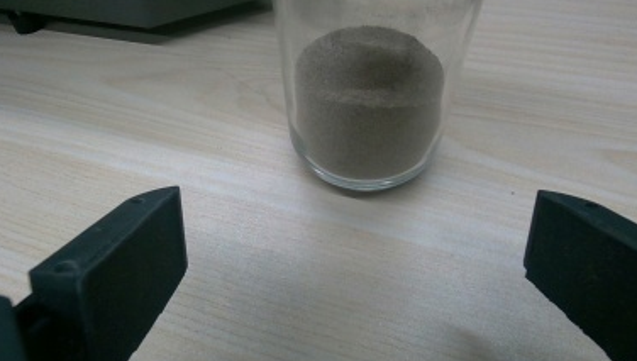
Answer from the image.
[request] For this image, determine the depth of the table at (488,253). Answer in cm. Tell me briefly.
[reply] Somewhere near 12.7 centimetres.
[request] Report the depth value at the surface at (448,126). Answer in cm. Tell me briefly.
[reply] Close to 16.8 centimetres.
[request] How far away from the viewer does the surface at (410,321) sit? Answer in cm. Tell me briefly.
[reply] The surface at (410,321) sits about 11.4 centimetres away.
[request] hey which is further back, the surface at (561,36) or the surface at (304,195)
Tell me briefly.
[reply] The farther one is the surface at (561,36).
[request] When you look at this picture and think about how far things are from the camera, which would you say is nearer, the surface at (502,151) or the surface at (321,85)? Tell me briefly.
[reply] The surface at (321,85) sits closer.
[request] From the table at (488,253), how far is the surface at (193,311)? Answer in cm. Tell me briefly.
[reply] It comes to 10.1 centimetres.
[request] If I'm looking through this camera, how far away is the surface at (193,311)? Answer in cm. Tell me briefly.
[reply] Approximately 11.8 centimetres.
